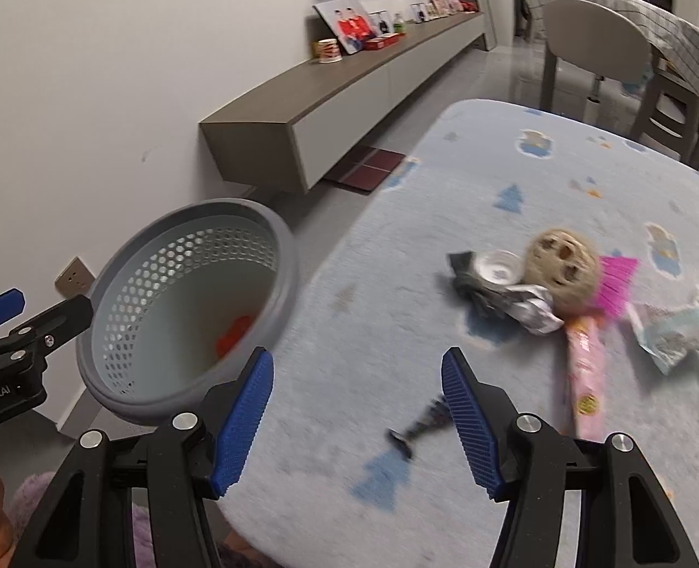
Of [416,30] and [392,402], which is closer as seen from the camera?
[392,402]

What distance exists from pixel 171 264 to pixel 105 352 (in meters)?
0.153

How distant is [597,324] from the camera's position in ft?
0.709

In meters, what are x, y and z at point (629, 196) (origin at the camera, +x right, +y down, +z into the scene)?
(0.364, -0.113, 0.317)

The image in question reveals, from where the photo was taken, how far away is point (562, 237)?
23.1 centimetres

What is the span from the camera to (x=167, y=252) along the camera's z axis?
399 millimetres

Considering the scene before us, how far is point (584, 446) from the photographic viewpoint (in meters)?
0.067

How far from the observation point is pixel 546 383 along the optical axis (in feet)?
0.686

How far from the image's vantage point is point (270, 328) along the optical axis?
25.5cm

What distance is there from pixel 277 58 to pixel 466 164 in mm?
890

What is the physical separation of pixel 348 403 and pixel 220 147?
0.829 m

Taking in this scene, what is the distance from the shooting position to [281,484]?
19.3 centimetres

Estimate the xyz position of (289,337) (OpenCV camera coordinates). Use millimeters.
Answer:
(-48, 43, 266)

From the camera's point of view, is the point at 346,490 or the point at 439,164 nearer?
the point at 346,490

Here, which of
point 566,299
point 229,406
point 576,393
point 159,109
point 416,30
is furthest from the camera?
point 416,30

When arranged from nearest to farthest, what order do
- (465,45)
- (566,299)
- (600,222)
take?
(566,299), (600,222), (465,45)

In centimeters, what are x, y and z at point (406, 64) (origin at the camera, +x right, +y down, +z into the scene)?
(21.0, -82.9, 107.0)

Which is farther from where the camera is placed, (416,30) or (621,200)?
(416,30)

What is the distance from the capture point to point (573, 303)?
0.694 ft

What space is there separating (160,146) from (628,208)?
95.1 cm

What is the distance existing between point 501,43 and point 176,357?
3679mm

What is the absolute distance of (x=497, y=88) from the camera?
1681mm

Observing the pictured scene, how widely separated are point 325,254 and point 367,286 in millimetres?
663
